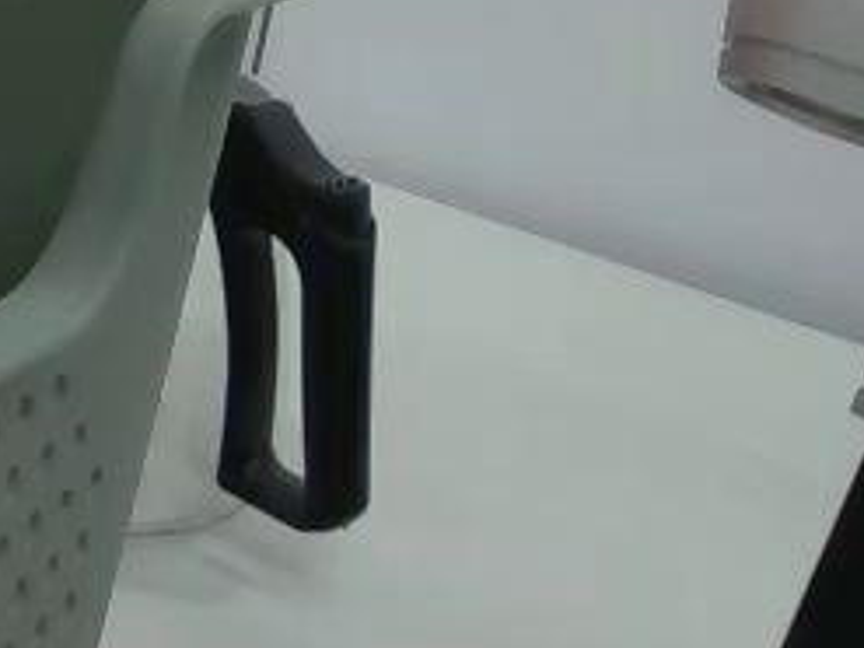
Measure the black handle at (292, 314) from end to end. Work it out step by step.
True span ≈ 10.8 cm
Opposite edges: (292, 110), (292, 527)
Span in pixels = 527 − 110 = 417 px
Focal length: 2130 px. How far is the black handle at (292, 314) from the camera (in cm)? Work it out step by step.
Depth = focal length × true span ÷ span in pixels = 2130 × 10.8 ÷ 417 = 55.2 cm
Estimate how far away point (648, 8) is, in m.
0.904
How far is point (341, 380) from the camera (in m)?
0.538
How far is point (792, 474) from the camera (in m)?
0.728
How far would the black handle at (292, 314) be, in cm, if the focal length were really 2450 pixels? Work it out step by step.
Depth = focal length × true span ÷ span in pixels = 2450 × 10.8 ÷ 417 = 63.5 cm
